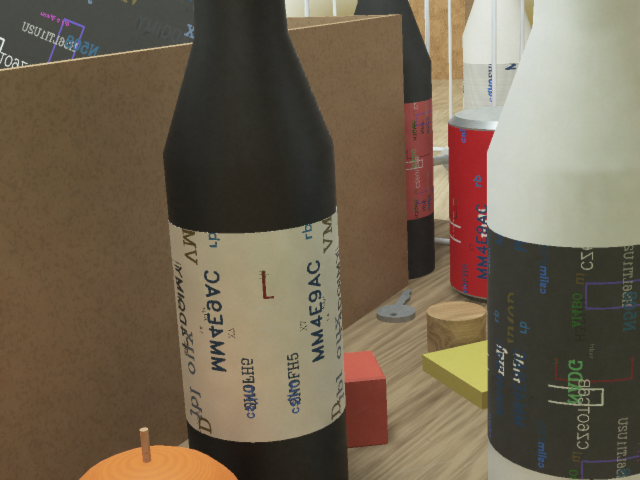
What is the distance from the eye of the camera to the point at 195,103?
32.7 centimetres

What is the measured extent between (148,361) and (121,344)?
2.0cm

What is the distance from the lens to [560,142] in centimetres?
28.8

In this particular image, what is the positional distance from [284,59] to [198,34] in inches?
1.18

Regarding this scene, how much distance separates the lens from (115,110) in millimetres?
380

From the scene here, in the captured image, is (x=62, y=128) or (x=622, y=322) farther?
(x=62, y=128)

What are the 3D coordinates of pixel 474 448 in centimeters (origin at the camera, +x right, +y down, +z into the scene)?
(6.5, 8.8, 41.9)

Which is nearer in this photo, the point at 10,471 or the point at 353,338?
the point at 10,471

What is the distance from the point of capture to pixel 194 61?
33.1cm

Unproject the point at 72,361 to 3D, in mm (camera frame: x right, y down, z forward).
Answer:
(-92, 45, 371)

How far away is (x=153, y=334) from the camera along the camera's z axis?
41.2 centimetres

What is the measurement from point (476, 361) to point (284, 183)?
0.20 meters

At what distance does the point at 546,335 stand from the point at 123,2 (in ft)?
0.99

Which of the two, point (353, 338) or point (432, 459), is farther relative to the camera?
point (353, 338)

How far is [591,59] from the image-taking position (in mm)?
287

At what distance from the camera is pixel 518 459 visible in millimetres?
320

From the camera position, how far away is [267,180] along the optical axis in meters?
0.32

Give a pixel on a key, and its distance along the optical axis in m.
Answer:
(397, 310), 0.582 m
